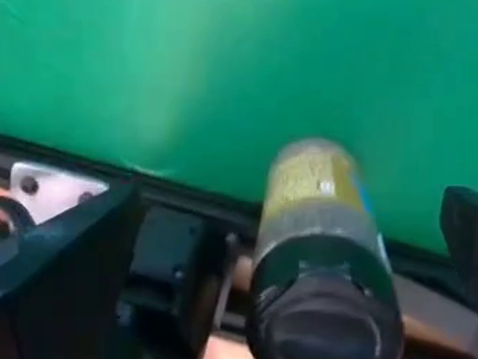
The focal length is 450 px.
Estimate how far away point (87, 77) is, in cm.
22.4
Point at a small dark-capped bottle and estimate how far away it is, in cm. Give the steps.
Pixel: (322, 242)
Opposite edges: (255, 256), (386, 256)
Apparent span = 386 - 255 = 131 px
Actual span ~ 4.0 cm
Depth = focal length * actual span / apparent span = 450 * 4.0 / 131 = 13.7 cm
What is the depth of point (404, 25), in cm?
19.8
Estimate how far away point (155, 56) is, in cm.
21.6
